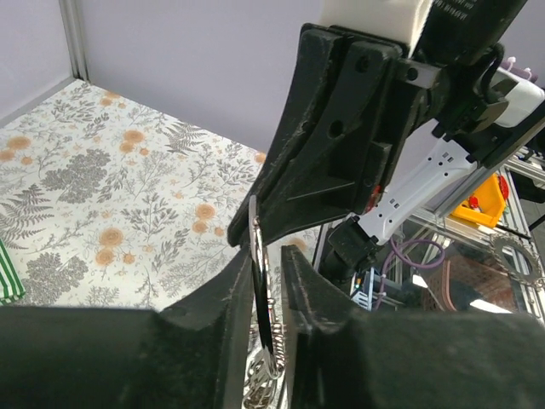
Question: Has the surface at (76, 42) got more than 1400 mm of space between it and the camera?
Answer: no

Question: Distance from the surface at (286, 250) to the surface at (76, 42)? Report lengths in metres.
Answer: They're about 0.942 m apart.

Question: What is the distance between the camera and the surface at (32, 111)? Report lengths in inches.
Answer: That's 28.9 in.

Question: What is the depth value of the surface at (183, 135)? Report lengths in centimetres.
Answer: Looks like 81.4 cm.

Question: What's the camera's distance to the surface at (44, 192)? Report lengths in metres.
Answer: Its depth is about 0.615 m.

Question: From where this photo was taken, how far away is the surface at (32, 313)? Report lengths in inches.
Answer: I'd estimate 1.3 in.

